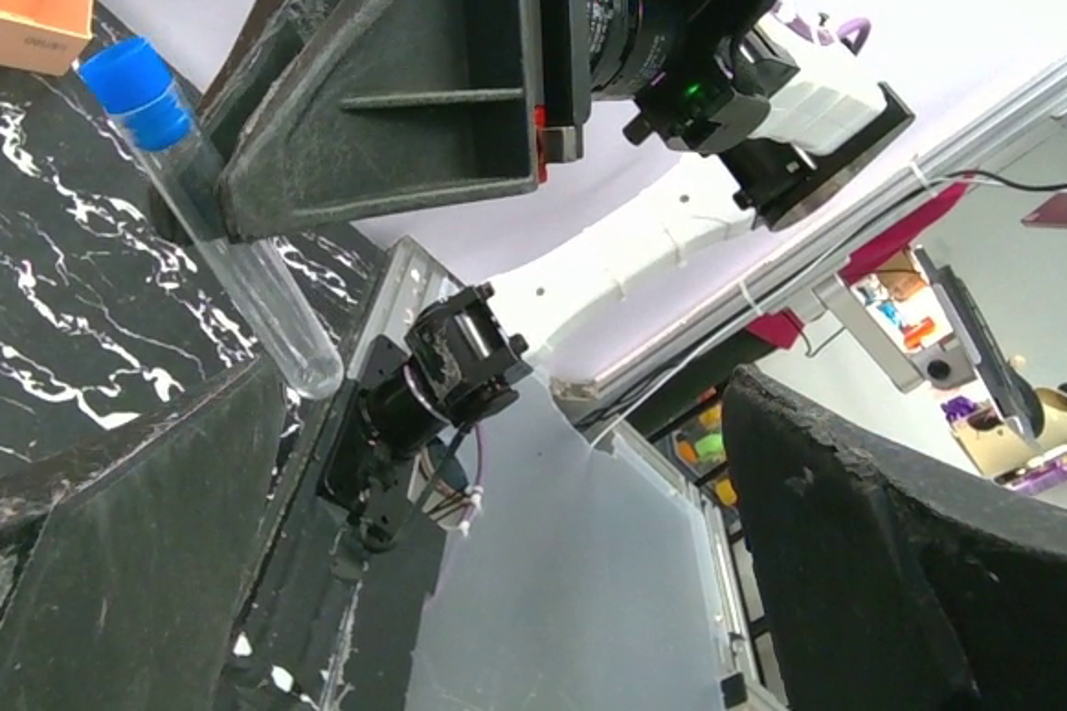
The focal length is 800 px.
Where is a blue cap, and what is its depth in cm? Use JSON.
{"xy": [123, 72], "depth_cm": 12.8}
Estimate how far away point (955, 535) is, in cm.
7.1
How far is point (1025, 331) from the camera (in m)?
2.747
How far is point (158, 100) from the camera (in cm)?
13.2
